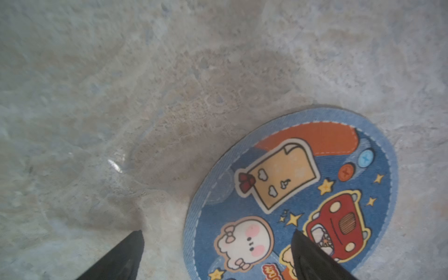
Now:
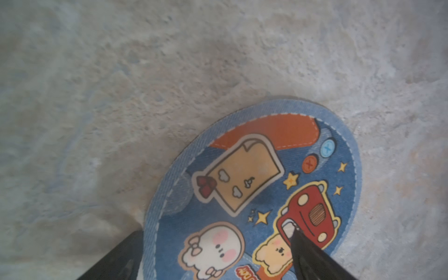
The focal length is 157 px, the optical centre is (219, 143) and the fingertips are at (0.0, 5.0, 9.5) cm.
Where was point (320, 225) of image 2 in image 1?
[349, 234]
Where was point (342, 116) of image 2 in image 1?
[384, 128]
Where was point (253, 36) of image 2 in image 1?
[308, 48]
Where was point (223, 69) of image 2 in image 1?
[277, 77]
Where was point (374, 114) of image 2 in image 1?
[418, 129]
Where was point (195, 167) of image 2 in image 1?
[239, 164]
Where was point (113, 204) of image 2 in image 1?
[168, 190]
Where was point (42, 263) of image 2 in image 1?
[106, 233]
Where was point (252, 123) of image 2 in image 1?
[295, 128]
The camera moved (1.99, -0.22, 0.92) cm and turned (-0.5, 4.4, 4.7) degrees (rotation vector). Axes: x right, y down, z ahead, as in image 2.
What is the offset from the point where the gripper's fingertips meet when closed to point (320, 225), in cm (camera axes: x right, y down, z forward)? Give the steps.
In image 1: (349, 234)
Lens distortion: small
Without the rotation = (349, 234) rotated by (0.5, -4.4, -4.7) degrees = (336, 217)
Shift in x = 336 - 320 = 16 px
Pixels from centre = 336 - 219 = 117 px
Depth = (focal length * move right - pixels from centre * move ahead) / shift = (157 * 1.99 - 117 * 0.92) / 16 = (312.43 - 107.64) / 16 = 204.79 / 16 = 12.8 cm
Right of the camera ≈ 8.3 cm
Down from the camera ≈ 6.2 cm
From the fingertips = (right, down, depth) - fingertips = (8.3, 6.2, 12.8) - (0.0, 5.0, 9.5) = (8.3, 1.2, 3.3) cm
Would the fingertips close on that exact spot? no
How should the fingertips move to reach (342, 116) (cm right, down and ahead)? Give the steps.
In image 1: (384, 128)
Lens distortion: small
Without the rotation = (384, 128) rotated by (0.5, -4.4, -4.7) degrees = (359, 116)
Shift in x = 359 - 342 = 17 px
Pixels from centre = 359 - 219 = 140 px
Depth = (focal length * move right - pixels from centre * move ahead) / shift = (157 * 1.99 - 140 * 0.92) / 17 = (312.43 - 128.8) / 17 = 183.63 / 17 = 10.8 cm
Right of the camera = (x - centre x) * depth / focal length = (342 - 219) * 10.8 / 157 = 8.5 cm
Down from the camera = (y - centre y) * depth / focal length = (116 - 143) * 10.8 / 157 = -1.9 cm
From the fingertips = (right, down, depth) - fingertips = (8.5, -1.9, 10.8) - (0.0, 5.0, 9.5) = (8.5, -6.9, 1.3) cm
Would the fingertips close on that exact spot? no
